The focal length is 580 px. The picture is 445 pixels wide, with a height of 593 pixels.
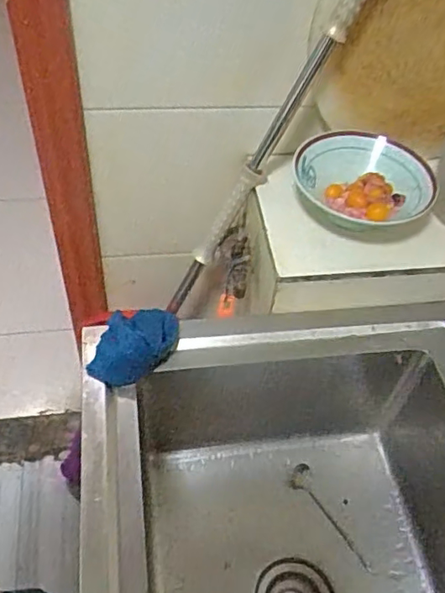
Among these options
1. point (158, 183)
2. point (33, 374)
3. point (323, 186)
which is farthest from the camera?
point (33, 374)

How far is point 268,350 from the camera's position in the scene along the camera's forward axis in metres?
0.79

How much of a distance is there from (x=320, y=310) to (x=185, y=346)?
20.5cm

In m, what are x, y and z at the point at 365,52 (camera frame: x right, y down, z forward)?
(0.208, -0.354, 0.840)

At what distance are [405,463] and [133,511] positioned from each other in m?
0.51

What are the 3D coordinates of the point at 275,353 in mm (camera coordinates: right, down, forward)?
(74, 78, 791)

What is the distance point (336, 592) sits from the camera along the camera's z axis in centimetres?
82.5

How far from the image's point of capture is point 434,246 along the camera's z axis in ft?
2.76

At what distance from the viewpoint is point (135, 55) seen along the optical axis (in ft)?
3.26

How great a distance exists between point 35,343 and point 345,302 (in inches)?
42.07

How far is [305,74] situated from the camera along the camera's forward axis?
31.70 inches

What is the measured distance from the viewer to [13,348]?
1.63 meters

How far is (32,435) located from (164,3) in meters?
1.08

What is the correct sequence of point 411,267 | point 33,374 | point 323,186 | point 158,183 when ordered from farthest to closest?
point 33,374 → point 158,183 → point 323,186 → point 411,267

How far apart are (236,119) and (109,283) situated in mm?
403

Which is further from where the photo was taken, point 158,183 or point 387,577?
point 158,183

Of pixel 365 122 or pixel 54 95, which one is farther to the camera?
pixel 365 122

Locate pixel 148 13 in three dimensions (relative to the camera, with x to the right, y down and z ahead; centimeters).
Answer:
(-11.4, -43.5, 89.3)

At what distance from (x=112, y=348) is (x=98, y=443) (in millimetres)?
116

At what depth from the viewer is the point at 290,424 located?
897 mm

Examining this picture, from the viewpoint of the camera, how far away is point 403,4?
2.588 feet

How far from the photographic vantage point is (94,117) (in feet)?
2.88

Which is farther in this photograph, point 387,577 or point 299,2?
point 299,2
